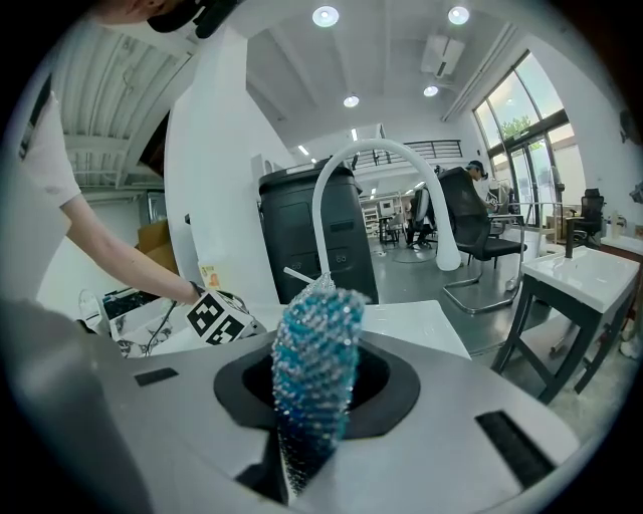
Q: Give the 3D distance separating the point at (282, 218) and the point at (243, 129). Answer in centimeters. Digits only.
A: 53.3
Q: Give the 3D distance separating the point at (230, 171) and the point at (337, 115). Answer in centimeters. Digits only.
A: 537.5
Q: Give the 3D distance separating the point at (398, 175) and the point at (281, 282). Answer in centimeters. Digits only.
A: 542.2
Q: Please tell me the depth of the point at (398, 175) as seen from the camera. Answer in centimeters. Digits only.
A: 445.9
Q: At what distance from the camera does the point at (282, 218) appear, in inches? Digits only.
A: 29.2
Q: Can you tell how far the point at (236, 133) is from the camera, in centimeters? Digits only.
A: 56.2
